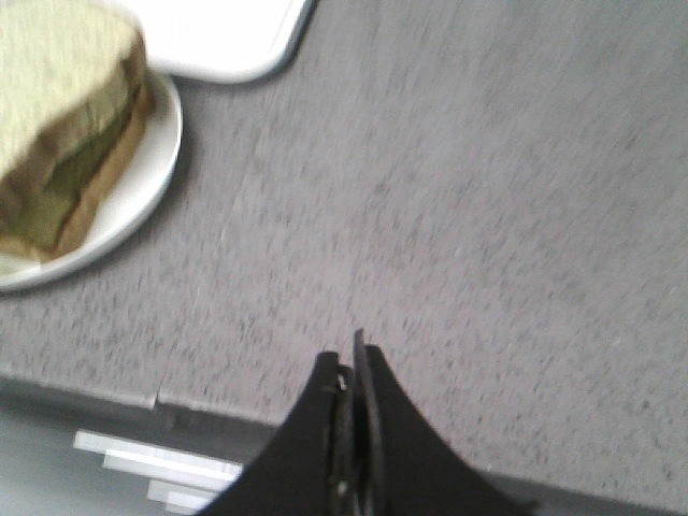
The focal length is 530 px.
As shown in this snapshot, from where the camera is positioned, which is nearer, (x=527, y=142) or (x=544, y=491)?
(x=544, y=491)

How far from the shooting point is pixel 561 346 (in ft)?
0.887

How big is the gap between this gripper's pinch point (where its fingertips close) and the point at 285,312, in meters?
0.164

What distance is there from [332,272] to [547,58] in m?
0.238

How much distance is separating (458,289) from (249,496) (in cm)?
23.4

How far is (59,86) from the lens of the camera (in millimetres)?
277

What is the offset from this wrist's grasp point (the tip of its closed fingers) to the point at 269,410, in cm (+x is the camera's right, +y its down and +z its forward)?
(-3.7, 4.6, 13.4)

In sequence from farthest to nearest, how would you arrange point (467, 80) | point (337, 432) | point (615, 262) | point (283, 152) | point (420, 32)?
point (420, 32) → point (467, 80) → point (283, 152) → point (615, 262) → point (337, 432)

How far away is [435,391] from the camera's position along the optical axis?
10.10 inches

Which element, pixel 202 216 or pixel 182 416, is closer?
pixel 182 416

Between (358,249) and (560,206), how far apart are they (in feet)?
0.411

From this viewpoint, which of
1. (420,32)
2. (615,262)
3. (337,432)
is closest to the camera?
(337,432)

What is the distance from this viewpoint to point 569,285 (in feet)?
0.948

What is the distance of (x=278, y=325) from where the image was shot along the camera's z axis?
0.898 feet

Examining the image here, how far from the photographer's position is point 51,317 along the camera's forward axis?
0.899ft

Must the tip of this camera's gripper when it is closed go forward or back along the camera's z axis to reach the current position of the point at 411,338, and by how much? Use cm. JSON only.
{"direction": "forward", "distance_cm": 15.5}

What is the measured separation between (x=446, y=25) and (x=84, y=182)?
282 millimetres

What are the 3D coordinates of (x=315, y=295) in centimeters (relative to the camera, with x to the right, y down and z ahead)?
(-1.3, 2.6, 28.3)

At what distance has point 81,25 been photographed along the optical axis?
0.301m

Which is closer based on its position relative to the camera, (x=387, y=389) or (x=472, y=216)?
(x=387, y=389)

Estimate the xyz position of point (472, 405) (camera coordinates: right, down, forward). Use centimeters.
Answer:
(6.3, 7.6, 25.3)

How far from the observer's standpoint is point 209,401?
0.828 feet

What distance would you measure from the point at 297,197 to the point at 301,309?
74 millimetres

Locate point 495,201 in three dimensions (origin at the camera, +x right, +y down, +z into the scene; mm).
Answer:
(93, -27, 319)

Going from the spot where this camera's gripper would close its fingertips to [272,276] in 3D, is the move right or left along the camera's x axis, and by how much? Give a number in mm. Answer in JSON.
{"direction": "left", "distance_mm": 40}

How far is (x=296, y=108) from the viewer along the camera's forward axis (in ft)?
1.173

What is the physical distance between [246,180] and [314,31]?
147mm
